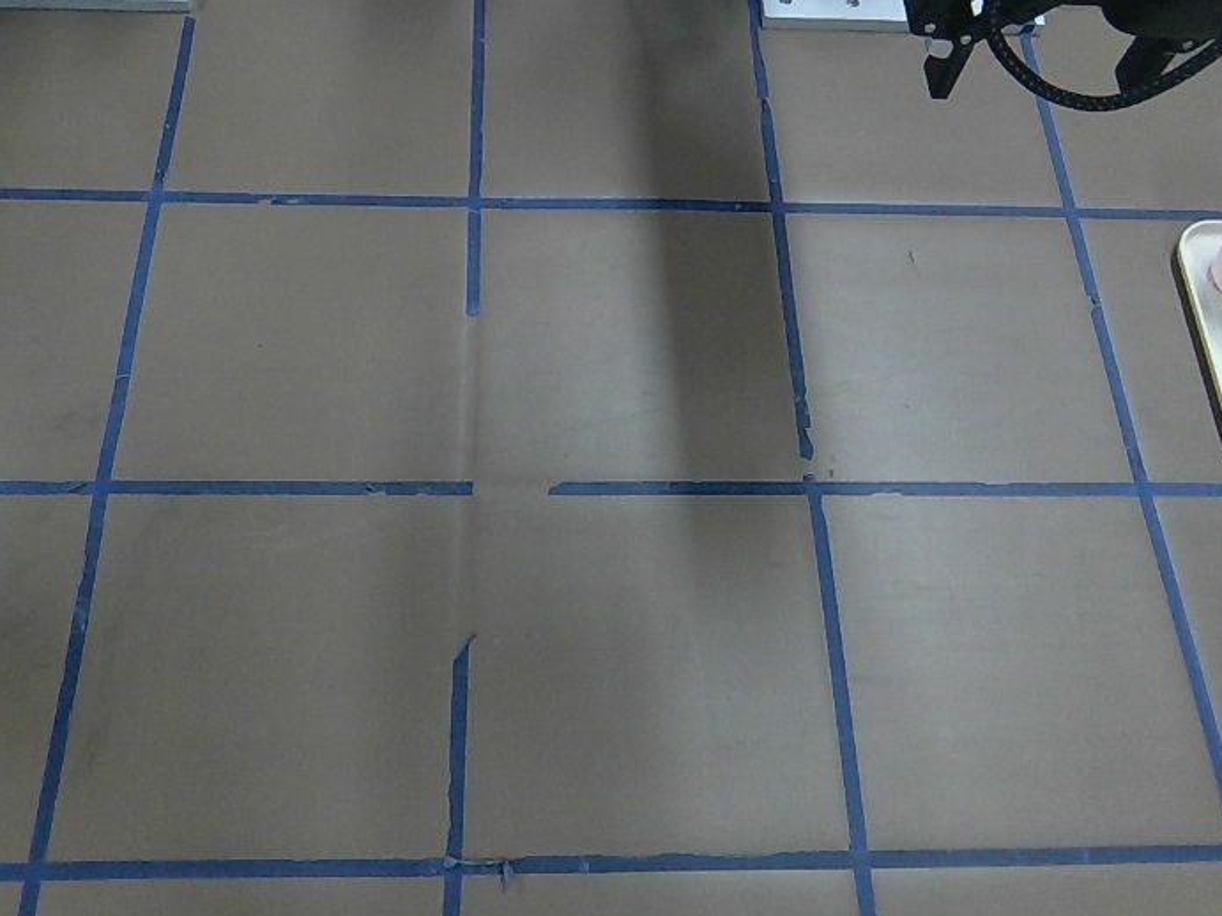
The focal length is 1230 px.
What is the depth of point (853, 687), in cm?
79.8
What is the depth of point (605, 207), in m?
0.977
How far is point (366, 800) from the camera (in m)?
0.747
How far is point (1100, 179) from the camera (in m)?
1.008
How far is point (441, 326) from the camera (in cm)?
91.4
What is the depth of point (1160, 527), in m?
0.864
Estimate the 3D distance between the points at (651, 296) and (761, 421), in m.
0.128
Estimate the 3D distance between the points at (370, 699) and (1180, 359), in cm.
64.0
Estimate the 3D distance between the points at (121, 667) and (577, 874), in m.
0.313
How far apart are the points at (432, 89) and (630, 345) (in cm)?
29.0
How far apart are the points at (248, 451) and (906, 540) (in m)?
0.460
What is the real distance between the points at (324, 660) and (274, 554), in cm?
8.1
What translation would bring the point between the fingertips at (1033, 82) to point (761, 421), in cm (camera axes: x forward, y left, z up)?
31.8, 7.6, -18.7
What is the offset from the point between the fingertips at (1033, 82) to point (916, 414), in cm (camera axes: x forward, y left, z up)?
32.8, -3.9, -18.3
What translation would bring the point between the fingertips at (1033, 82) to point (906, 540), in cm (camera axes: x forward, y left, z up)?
27.6, -1.7, -26.5
